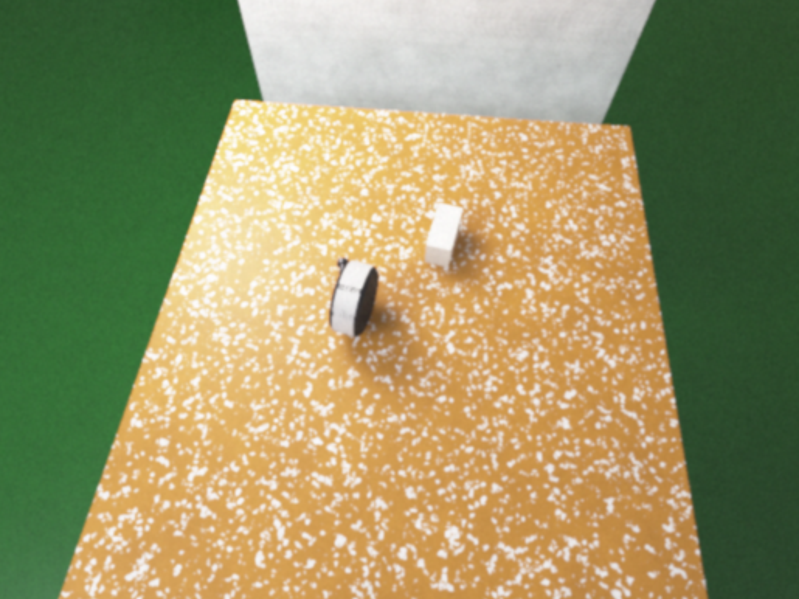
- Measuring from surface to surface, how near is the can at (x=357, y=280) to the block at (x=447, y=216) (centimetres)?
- Roughly 7.5 centimetres.
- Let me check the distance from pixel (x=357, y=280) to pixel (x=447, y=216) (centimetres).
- Roughly 17.1 centimetres.
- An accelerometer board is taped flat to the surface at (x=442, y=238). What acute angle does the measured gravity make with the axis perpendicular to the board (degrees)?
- Roughly 1°.
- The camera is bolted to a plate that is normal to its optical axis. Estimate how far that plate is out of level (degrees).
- Roughly 30°.
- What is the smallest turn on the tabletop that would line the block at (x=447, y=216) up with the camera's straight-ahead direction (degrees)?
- Roughly 14°.
